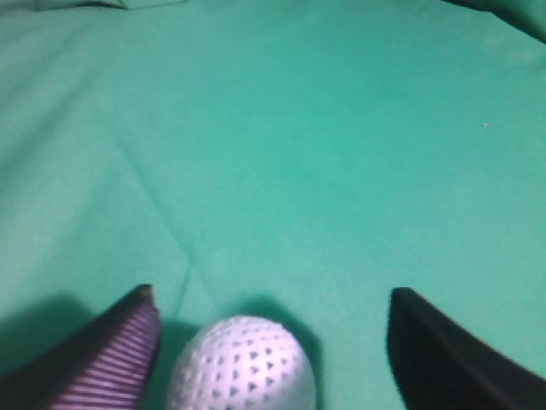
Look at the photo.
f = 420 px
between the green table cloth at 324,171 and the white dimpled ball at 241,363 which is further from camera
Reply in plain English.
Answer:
Comparing the green table cloth at 324,171 with the white dimpled ball at 241,363, the object at greater depth is the green table cloth.
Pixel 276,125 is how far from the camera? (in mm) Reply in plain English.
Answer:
The camera sees pixel 276,125 at a depth of 223 mm.
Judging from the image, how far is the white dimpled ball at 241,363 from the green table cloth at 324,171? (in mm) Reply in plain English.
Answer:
The white dimpled ball at 241,363 and the green table cloth at 324,171 sit about 115 mm from each other.
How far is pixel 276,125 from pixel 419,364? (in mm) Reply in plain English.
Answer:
As the crow flies, pixel 276,125 to pixel 419,364 is 150 mm.
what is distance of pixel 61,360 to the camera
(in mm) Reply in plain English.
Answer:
In camera coordinates, pixel 61,360 has a depth of 77 mm.
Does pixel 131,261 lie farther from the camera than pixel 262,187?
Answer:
no
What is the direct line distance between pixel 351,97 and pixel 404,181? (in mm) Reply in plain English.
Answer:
The straight-line distance between pixel 351,97 and pixel 404,181 is 72 mm.
